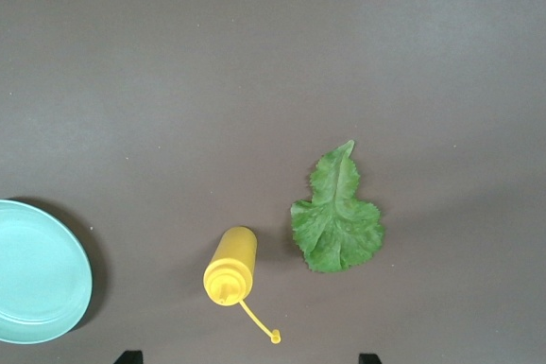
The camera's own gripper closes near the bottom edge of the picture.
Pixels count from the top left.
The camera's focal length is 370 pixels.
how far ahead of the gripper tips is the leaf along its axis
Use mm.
Approximately 315 mm.

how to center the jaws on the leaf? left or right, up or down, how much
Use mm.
Right: 91 mm, then up: 20 mm.

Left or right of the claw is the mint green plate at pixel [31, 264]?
Left.

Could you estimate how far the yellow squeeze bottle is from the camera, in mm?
Approximately 342 mm.

